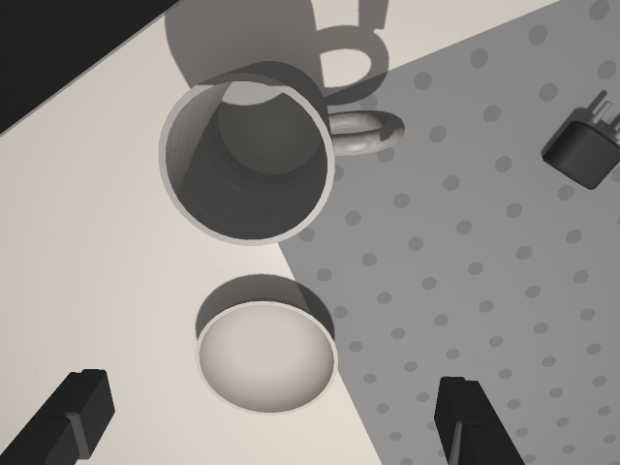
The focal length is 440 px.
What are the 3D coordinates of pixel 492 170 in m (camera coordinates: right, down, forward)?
(0.121, -0.041, 0.291)

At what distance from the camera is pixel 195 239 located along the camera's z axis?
31.5cm

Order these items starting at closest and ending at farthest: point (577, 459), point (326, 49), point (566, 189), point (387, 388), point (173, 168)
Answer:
1. point (173, 168)
2. point (326, 49)
3. point (566, 189)
4. point (387, 388)
5. point (577, 459)

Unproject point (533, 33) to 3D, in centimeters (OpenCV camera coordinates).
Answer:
(13.1, -11.7, 25.7)

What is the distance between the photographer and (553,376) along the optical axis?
35.9 centimetres

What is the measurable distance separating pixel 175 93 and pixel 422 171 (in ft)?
0.548

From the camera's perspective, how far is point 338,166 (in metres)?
0.291

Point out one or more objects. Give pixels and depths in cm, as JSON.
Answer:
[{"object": "mug", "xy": [260, 152], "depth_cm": 28.4}, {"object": "plug", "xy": [585, 151], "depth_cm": 26.2}, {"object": "bowl", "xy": [266, 356], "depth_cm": 35.0}]

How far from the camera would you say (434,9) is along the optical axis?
25.3cm

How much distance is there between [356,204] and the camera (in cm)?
30.2

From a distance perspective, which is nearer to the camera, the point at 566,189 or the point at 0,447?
the point at 566,189

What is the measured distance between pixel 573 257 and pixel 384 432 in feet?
0.703

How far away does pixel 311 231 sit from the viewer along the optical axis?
31.0 cm

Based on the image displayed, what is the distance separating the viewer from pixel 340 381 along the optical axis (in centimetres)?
36.4

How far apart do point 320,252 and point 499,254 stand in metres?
0.129

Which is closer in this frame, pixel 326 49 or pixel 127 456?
pixel 326 49

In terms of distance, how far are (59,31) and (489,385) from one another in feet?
3.124

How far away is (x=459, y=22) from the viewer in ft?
0.840
